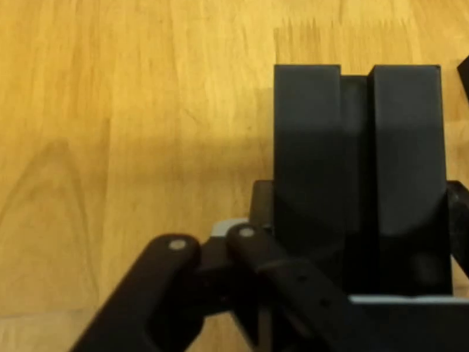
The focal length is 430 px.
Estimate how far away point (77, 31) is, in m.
0.207
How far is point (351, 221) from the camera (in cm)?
15.0
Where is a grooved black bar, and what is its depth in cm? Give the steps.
Location: (402, 85)
Opposite edges: (377, 181), (445, 177)
Size in the image = √((445 − 377)² + (181 − 177)²) = 68 px
Real size ≈ 2.4 cm
Distance = focal length × real size ÷ size in the image = 430 × 2.4 ÷ 68 = 15.2 cm
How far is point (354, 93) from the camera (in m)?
0.156
